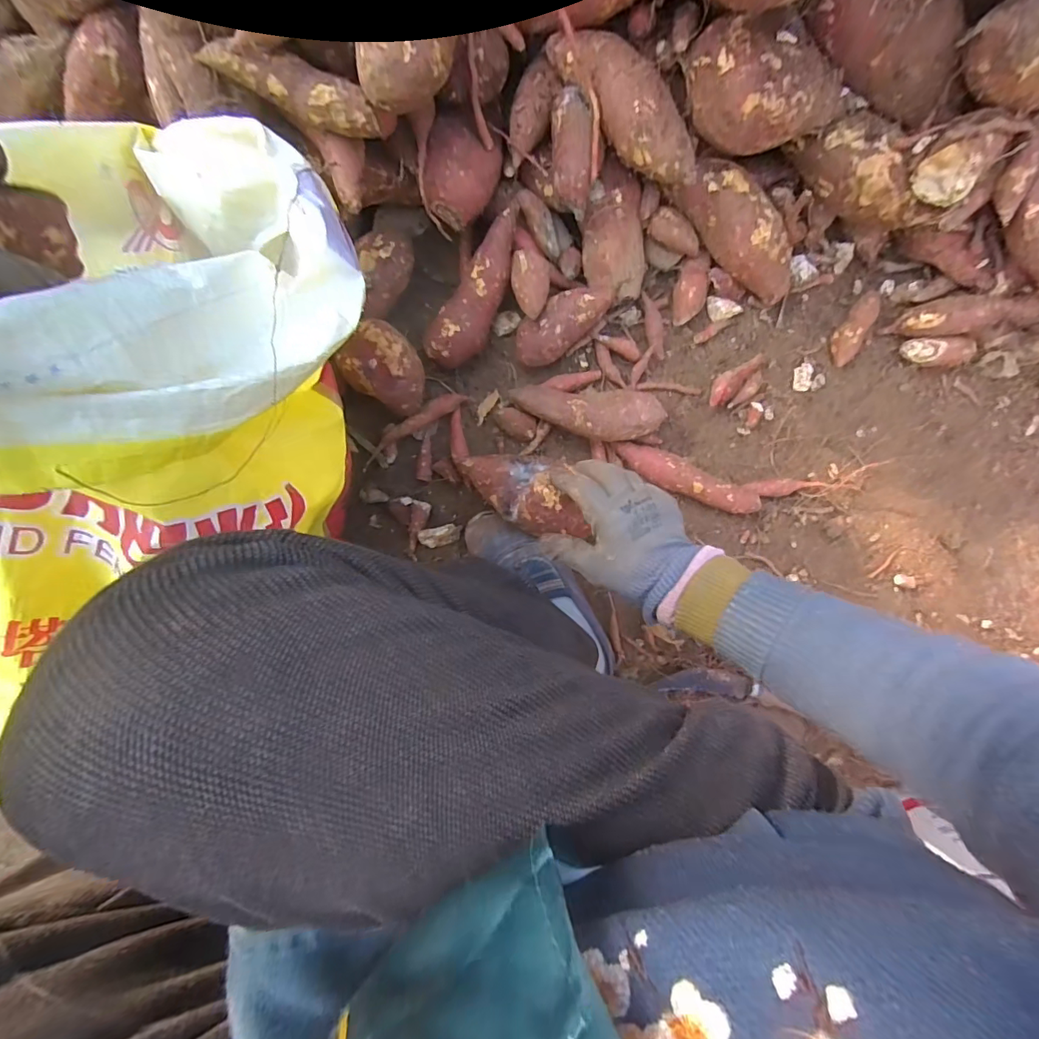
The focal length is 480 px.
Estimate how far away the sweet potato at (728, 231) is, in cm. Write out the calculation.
Opposite edges: (696, 165), (789, 290)
True size ≈ 15.5 cm
Apparent size = √((789 − 696)² + (290 − 165)²) = 156 px
Depth = focal length × true size / apparent size = 480 × 15.5 / 156 = 47.7 cm
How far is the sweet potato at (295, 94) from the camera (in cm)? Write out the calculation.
Opposite edges: (203, 45), (391, 133)
True size ≈ 15.9 cm
Apparent size = √((391 − 203)² + (133 − 45)²) = 208 px
Depth = focal length × true size / apparent size = 480 × 15.9 / 208 = 36.7 cm
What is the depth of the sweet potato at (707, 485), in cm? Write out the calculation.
Opposite edges: (614, 445), (818, 488)
True size ≈ 23.8 cm
Apparent size = √((818 − 614)² + (488 − 445)²) = 208 px
Depth = focal length × true size / apparent size = 480 × 23.8 / 208 = 54.9 cm
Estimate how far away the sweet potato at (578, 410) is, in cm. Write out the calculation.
Opposite edges: (513, 403), (666, 411)
True size ≈ 17.1 cm
Apparent size = √((666 − 513)² + (411 − 403)²) = 153 px
Depth = focal length × true size / apparent size = 480 × 17.1 / 153 = 53.6 cm
